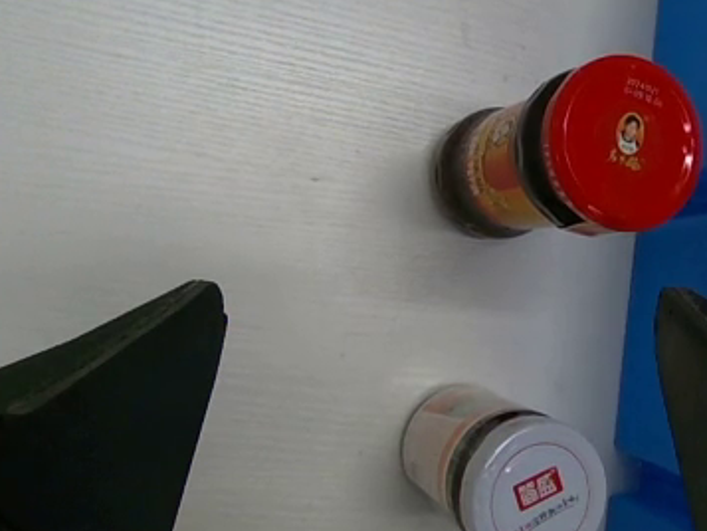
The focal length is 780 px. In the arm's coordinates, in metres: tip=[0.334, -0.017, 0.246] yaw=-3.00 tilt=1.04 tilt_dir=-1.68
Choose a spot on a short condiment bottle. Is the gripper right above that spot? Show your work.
Short condiment bottle: at (519, 476)
Where the gripper would land: (257, 297)
Gap right in the image ≈ 0.090 m
Gap up in the image ≈ -0.069 m
Image right, in the arm's axes = (cos(yaw), sin(yaw)) = (cos(-3.00), sin(-3.00)) = (-0.990, -0.141)
Image up, in the arm's axes = (-sin(yaw), cos(yaw)) = (0.141, -0.990)
Move = gap right × image right + gap up × image up = 0.090 × (-0.990, -0.141) + (-0.069) × (0.141, -0.990) = (-0.099, 0.056) m
New position = tip + move = (0.334, -0.017) + (-0.099, 0.056) = (0.235, 0.039) m
Length of the move = √((-0.099)² + 0.056²) = 0.114 m
Lined up (within 0.02 m)? 0.114 ≥ 0.02, so no
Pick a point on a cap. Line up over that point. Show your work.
Cap: at (620, 119)
Where the gripper would land: (257, 297)
Gap right in the image ≈ 0.108 m
Gap up in the image ≈ 0.066 m
Image right, in the arm's axes = (cos(yaw), sin(yaw)) = (cos(-3.00), sin(-3.00)) = (-0.990, -0.141)
Image up, in the arm's axes = (-sin(yaw), cos(yaw)) = (0.141, -0.990)
Move = gap right × image right + gap up × image up = 0.108 × (-0.990, -0.141) + 0.066 × (0.141, -0.990) = (-0.098, -0.081) m
New position = tip + move = (0.334, -0.017) + (-0.098, -0.081) = (0.236, -0.098) m
Length of the move = √((-0.098)² + (-0.081)²) = 0.127 m
Lined up before moving (within 0.02 m)? 0.127 ≥ 0.02, so no
